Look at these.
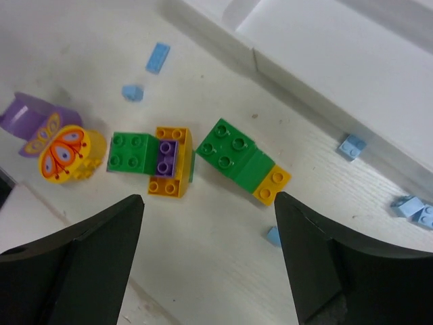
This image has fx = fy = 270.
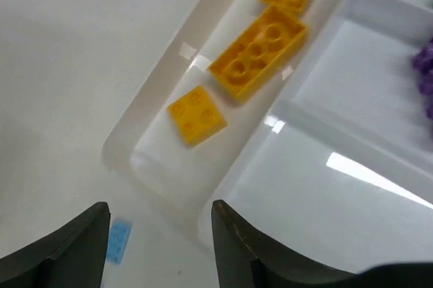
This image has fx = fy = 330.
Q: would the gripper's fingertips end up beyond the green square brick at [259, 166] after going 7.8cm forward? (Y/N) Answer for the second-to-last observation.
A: Y
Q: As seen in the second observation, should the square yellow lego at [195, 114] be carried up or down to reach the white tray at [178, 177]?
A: down
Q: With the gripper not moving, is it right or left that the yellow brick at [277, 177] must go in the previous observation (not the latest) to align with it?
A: left
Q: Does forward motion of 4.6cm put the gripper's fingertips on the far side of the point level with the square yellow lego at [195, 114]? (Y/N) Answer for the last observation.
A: N
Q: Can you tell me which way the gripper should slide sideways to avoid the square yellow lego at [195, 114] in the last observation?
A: left
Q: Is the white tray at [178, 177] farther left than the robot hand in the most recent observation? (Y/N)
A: N
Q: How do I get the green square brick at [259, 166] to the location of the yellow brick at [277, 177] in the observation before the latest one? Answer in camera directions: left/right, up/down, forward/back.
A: 1.6cm right, 0.9cm down, 0.9cm forward
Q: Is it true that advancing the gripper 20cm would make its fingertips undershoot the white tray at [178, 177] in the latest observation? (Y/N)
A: N
